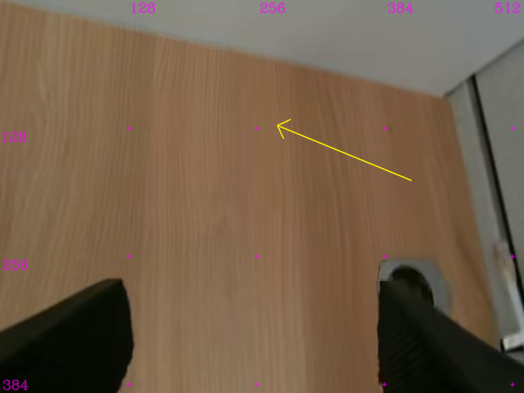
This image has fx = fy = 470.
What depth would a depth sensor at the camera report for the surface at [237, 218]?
Approximately 0.385 m
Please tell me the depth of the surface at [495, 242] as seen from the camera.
Approximately 0.454 m
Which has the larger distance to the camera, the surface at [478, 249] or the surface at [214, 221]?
The surface at [478, 249]
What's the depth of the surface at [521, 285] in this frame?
Approximately 0.426 m
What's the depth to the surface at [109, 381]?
Approximately 0.112 m
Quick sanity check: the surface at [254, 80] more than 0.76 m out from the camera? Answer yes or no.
No
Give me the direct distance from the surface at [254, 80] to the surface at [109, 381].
Approximately 0.355 m
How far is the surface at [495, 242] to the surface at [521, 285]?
Approximately 0.049 m
